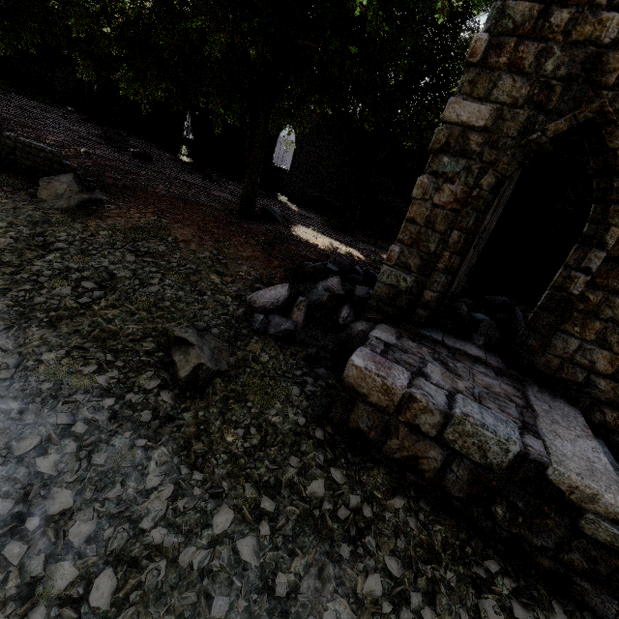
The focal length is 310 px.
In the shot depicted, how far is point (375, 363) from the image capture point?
4.48 m

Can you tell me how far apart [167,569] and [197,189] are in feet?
40.1

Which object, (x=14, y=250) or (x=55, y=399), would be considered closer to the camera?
(x=55, y=399)

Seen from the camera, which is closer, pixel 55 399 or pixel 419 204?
pixel 55 399

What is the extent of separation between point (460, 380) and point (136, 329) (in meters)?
5.45

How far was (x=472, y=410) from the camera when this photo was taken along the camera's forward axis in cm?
401

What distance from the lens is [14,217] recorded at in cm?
702

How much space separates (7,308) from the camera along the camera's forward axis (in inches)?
197

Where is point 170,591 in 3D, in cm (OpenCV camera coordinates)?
(-131, 267, 293)

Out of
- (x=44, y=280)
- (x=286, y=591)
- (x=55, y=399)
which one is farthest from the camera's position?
(x=44, y=280)

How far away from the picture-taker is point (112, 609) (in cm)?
274

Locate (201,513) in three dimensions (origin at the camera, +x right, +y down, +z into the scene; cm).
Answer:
(-122, 230, 350)

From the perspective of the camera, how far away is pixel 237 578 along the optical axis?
313cm

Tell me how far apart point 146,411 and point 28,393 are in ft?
4.86

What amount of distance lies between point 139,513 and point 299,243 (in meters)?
8.15

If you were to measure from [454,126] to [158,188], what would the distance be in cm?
916

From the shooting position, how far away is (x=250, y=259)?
8.09 m

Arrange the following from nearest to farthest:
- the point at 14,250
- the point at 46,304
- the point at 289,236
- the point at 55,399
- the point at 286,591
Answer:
the point at 286,591
the point at 55,399
the point at 46,304
the point at 14,250
the point at 289,236

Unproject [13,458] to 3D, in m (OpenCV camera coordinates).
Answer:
(-3.28, 1.65, 3.43)

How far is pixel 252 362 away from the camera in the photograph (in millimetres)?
5473

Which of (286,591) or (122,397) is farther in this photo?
(122,397)

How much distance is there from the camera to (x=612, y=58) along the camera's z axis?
4.20 metres

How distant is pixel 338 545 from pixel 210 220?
8.54 metres
